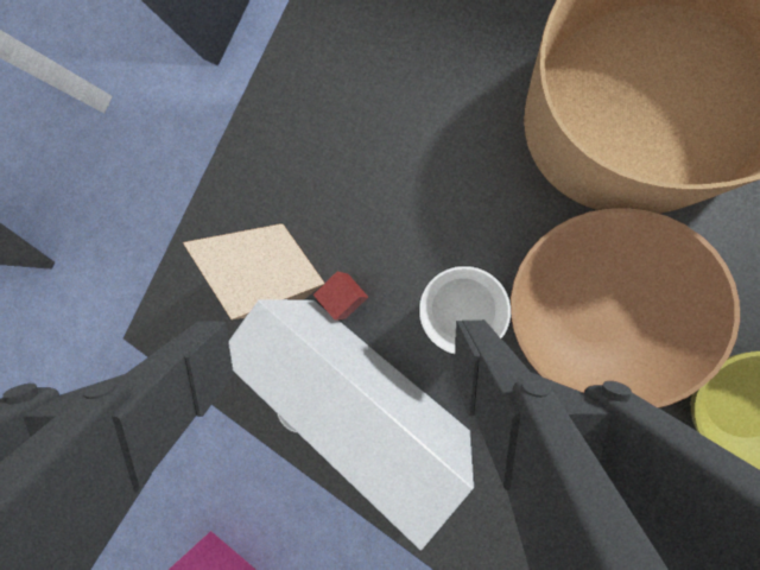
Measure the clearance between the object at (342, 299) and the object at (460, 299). Around 6.4 cm
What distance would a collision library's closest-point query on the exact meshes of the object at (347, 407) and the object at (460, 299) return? Around 5.6 cm
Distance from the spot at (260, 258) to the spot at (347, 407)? Around 17.7 cm
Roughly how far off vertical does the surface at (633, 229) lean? Around 32 degrees
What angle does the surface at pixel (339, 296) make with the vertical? Around 90 degrees
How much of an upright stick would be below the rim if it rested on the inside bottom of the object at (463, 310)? Around 6.9 cm
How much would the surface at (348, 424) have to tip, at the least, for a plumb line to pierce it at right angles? Around 0 degrees
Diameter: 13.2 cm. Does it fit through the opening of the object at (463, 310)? No
